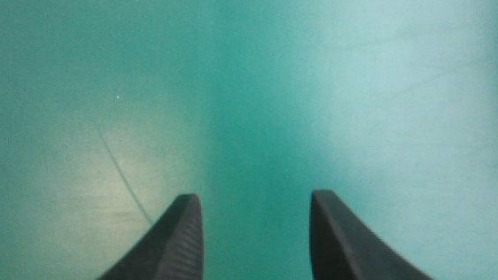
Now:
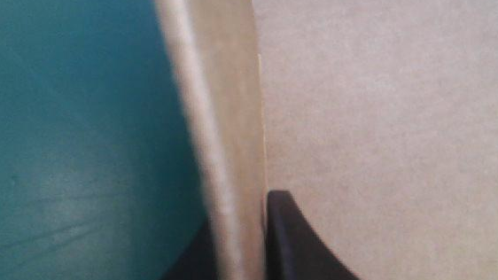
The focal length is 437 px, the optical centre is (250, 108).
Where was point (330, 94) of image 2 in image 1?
out of view
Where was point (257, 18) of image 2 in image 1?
out of view
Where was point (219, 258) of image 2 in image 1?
on the gripper
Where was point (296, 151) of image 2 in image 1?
out of view
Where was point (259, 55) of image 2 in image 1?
out of view
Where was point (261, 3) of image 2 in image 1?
out of view
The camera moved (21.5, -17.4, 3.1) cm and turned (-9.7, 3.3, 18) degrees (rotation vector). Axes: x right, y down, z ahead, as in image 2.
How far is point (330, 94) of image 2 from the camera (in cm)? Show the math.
Same point in image 1: out of view, so can't triangulate
Depth by eye ≈ 16.4 cm
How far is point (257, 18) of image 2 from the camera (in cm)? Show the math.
Same point in image 1: out of view, so can't triangulate
Depth by eye ≈ 16.4 cm
